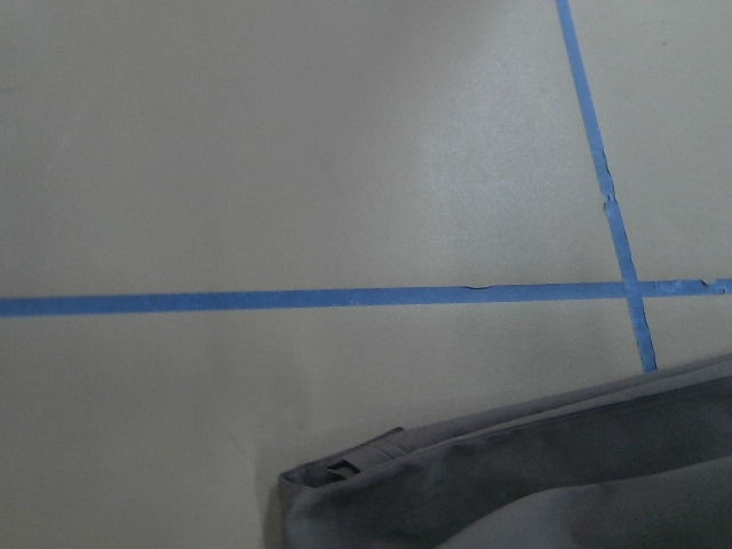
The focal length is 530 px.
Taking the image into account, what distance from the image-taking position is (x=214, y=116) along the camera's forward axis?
1.061 feet

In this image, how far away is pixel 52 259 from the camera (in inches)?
11.21

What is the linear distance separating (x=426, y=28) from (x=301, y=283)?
20.3 cm

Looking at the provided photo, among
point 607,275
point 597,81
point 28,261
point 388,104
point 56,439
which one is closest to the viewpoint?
point 56,439

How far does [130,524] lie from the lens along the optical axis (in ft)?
0.815

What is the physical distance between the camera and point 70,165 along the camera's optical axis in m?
0.303

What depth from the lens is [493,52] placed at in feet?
1.196

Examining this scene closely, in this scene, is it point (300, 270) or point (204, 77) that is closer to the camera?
point (300, 270)

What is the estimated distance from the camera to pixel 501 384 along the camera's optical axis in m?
0.290

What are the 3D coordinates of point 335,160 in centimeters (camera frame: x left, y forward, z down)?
(1.9, 32.2, -7.1)

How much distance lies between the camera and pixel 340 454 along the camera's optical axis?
0.871 ft

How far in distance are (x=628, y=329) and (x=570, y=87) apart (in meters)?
0.169

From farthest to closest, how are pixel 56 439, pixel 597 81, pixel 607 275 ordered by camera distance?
pixel 597 81
pixel 607 275
pixel 56 439

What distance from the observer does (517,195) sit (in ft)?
1.082

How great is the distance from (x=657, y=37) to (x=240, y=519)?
16.61 inches

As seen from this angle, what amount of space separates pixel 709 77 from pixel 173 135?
0.373m

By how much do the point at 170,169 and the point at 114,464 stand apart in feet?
0.532

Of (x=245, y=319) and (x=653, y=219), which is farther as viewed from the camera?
(x=653, y=219)

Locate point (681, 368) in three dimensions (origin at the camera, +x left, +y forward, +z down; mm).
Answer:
(-181, 306, 53)

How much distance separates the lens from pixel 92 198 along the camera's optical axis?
298 millimetres

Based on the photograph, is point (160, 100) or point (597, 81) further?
point (597, 81)

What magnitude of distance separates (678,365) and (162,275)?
0.969ft

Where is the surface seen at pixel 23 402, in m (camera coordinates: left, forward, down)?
(0.168, 0.260, 0.061)
